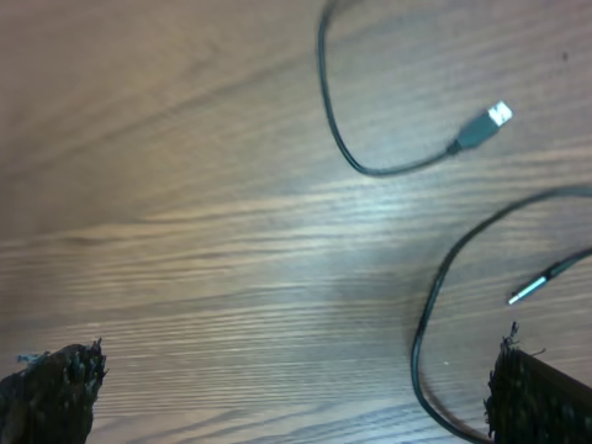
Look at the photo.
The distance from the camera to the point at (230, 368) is 12.5 inches.
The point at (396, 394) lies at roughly 11.4 inches from the camera.
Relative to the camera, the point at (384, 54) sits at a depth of 11.8 inches.
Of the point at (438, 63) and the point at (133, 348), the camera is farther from the point at (133, 348).
